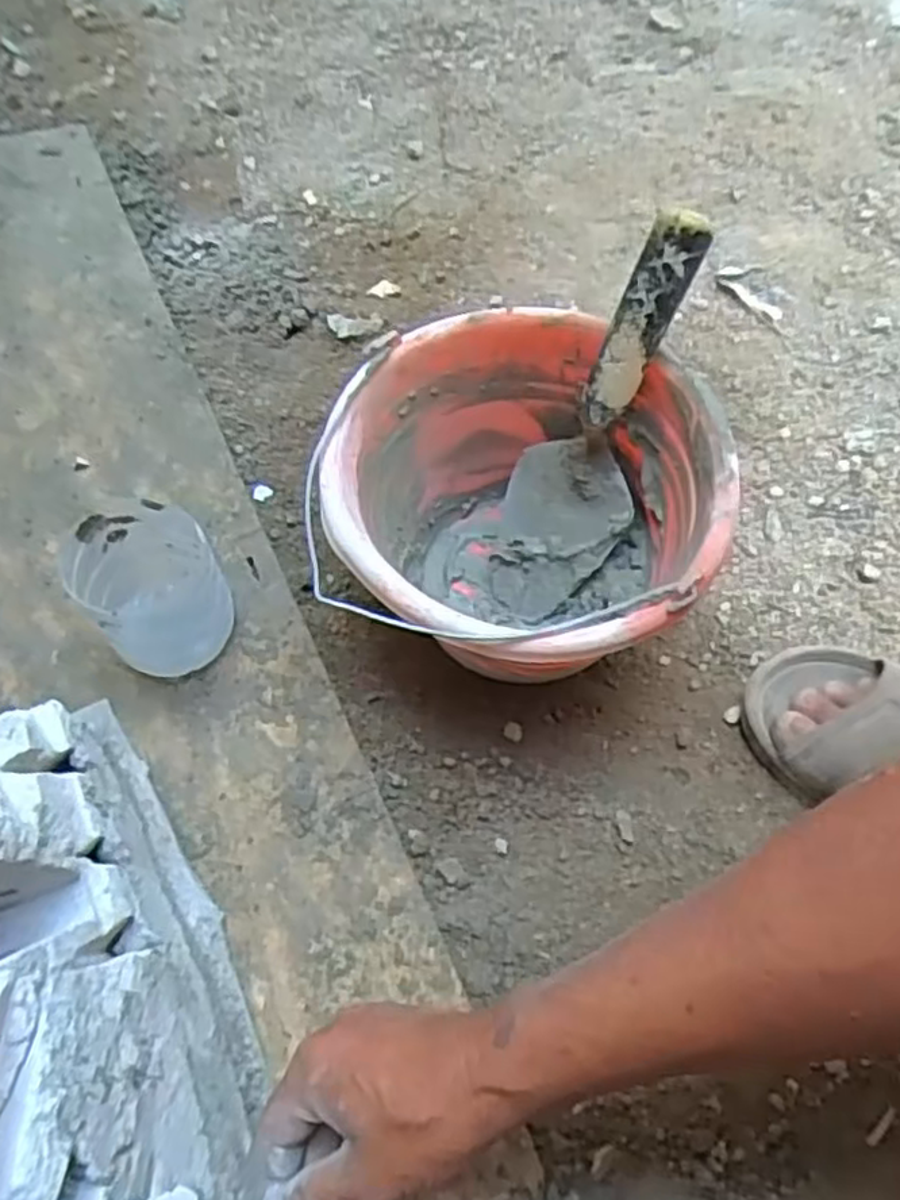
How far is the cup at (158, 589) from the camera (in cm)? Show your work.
Edge pixels: (94, 513), (216, 659)
Real span ≈ 12.9 cm
Span in pixels = √((216 − 94)² + (659 − 513)²) = 190 px
Focal length ≈ 860 px
Distance = focal length × real span / span in pixels = 860 × 12.9 / 190 = 58.4 cm
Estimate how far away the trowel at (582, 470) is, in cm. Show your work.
Edge pixels: (659, 212), (559, 557)
Real span ≈ 23.1 cm
Span in pixels = √((659 − 559)² + (557 − 212)²) = 359 px
Distance = focal length × real span / span in pixels = 860 × 23.1 / 359 = 55.3 cm
